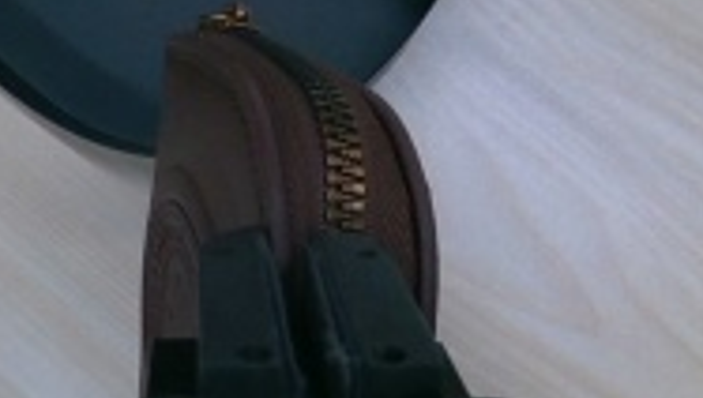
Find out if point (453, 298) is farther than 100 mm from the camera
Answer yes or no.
yes
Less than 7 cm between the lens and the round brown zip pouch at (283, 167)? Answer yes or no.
no
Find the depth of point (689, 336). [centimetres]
Approximately 25.5 cm.
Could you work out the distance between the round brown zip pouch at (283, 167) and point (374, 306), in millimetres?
approx 47 mm
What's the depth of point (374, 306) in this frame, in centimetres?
About 9.1 cm.
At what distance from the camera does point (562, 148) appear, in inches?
It's about 9.9 in away.
